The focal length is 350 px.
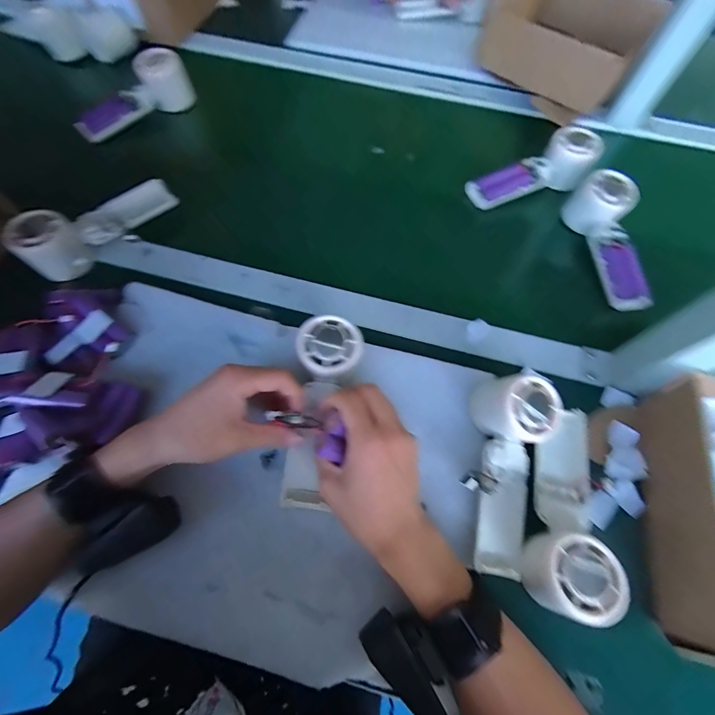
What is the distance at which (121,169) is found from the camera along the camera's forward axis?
605 millimetres

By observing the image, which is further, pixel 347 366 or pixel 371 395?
pixel 347 366

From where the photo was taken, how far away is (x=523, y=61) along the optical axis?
0.532 metres

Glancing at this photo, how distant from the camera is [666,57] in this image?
460 mm

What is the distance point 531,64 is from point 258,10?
624mm

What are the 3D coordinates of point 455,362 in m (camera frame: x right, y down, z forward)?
(0.104, 0.005, 0.378)

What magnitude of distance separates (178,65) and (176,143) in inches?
4.39

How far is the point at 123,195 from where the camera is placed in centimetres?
42.2

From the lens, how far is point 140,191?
0.425 meters

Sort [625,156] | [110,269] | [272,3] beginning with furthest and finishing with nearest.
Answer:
[272,3] → [625,156] → [110,269]

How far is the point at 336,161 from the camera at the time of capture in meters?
0.744

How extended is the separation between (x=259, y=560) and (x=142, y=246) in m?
0.360

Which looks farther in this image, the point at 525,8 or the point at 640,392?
the point at 525,8

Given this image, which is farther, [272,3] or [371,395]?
[272,3]

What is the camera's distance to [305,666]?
0.266 m

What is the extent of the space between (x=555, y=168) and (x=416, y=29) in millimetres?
435

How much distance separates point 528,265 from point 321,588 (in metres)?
0.740

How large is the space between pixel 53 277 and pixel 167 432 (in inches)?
10.95

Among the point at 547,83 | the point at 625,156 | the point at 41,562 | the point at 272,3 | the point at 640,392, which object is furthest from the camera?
the point at 272,3

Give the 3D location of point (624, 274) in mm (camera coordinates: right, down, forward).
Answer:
(313, -97, 415)

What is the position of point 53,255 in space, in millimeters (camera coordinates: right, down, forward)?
(-316, -106, 370)

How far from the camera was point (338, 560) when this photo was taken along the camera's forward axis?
11.53 inches

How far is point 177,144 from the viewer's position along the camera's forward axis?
593 mm
